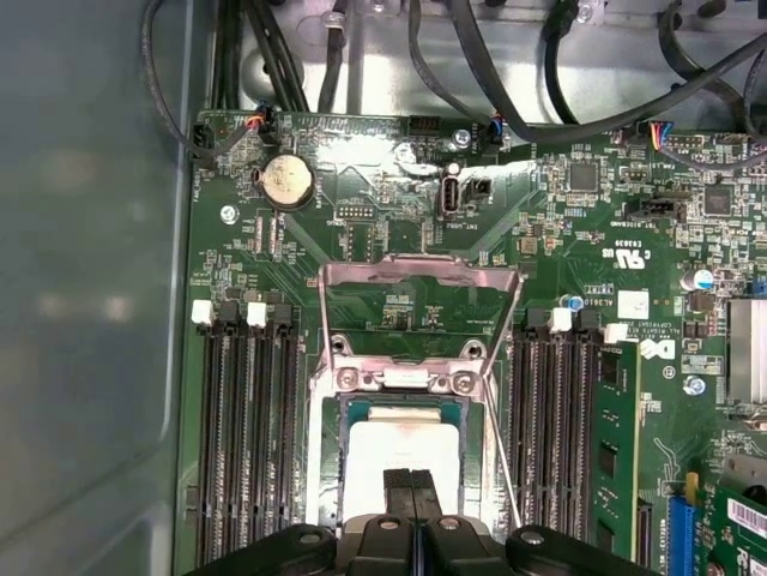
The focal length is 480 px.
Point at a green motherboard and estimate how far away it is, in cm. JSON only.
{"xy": [451, 227], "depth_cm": 19.6}
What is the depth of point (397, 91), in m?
0.211
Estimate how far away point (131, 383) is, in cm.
15.8
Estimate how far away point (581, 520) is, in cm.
19.0
